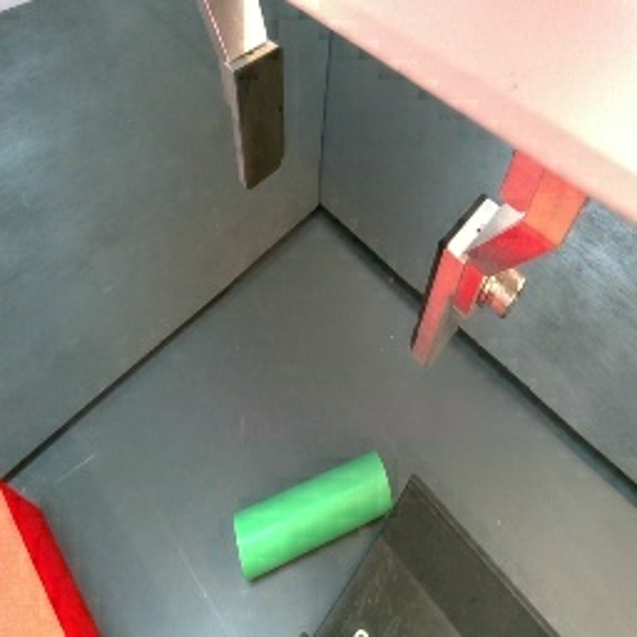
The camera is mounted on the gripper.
In this photo, of the green cylinder at column 312, row 516 and the spot at pixel column 538, row 329, the one closer to the camera is the green cylinder at column 312, row 516.
Comparing how far the spot at pixel column 404, row 558 and the spot at pixel column 521, row 230 are from the camera, the nearer is the spot at pixel column 521, row 230.
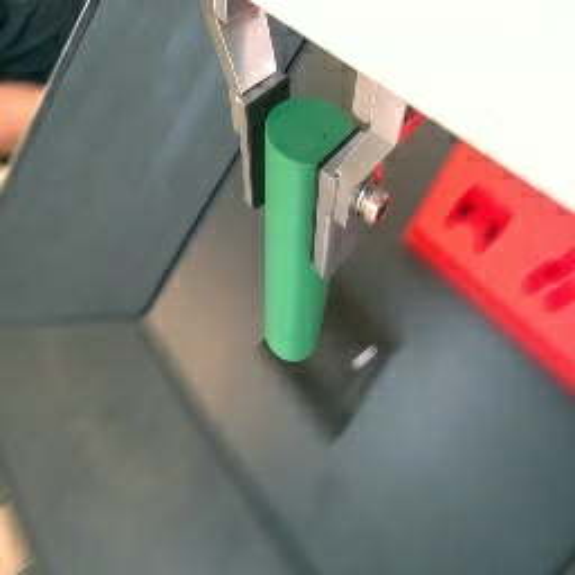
In this photo, of the spot at pixel column 144, row 126 and the peg at column 297, row 236, the one closer to the camera is the peg at column 297, row 236.
Comparing how far the spot at pixel column 272, row 174 and the spot at pixel column 122, row 297 are from the camera, the nearer is the spot at pixel column 272, row 174.
